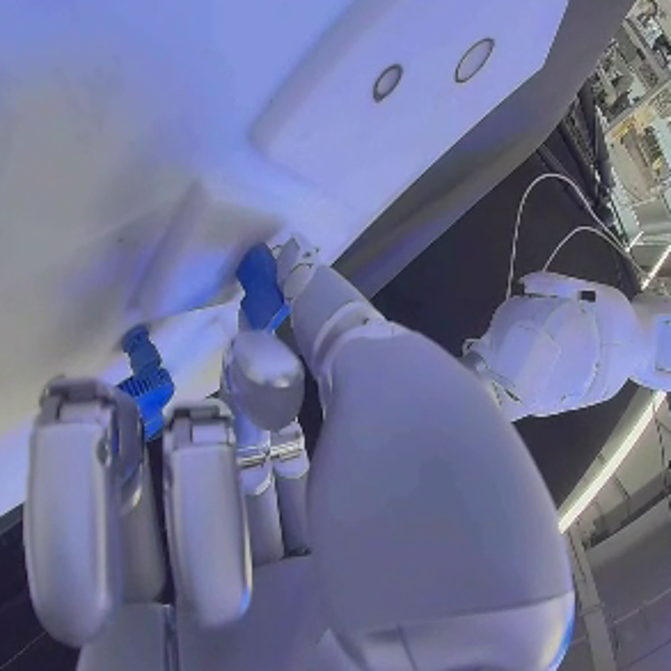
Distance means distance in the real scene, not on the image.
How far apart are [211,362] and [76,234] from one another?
189mm

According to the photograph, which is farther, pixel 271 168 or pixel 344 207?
pixel 344 207

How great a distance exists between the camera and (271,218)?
4.97 inches

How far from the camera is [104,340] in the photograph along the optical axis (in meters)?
0.102

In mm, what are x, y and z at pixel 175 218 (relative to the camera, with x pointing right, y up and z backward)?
(-50, 30, -87)

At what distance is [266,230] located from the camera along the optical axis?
131 mm

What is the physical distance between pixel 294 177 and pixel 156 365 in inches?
3.37

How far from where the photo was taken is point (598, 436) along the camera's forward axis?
42.48 inches

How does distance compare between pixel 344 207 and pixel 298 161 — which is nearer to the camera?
pixel 298 161

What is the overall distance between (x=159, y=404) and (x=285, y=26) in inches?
6.41

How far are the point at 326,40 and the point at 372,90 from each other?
27 mm

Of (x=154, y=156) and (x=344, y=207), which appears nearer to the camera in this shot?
(x=154, y=156)

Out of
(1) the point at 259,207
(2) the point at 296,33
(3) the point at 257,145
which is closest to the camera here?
(2) the point at 296,33

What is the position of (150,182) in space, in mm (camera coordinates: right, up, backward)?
(-48, 33, -69)

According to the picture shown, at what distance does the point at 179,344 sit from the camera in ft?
0.543

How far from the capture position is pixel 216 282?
13.3 cm

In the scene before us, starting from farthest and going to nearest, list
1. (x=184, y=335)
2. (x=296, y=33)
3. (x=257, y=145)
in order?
(x=184, y=335)
(x=257, y=145)
(x=296, y=33)

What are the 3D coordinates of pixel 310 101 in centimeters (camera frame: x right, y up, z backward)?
(-0.7, 5.5, -8.2)

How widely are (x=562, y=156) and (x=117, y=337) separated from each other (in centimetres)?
86.0

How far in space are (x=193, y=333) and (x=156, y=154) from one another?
114mm

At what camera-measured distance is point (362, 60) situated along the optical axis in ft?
0.259

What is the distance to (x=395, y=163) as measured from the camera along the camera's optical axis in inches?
6.42

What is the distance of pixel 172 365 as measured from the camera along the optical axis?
181 millimetres
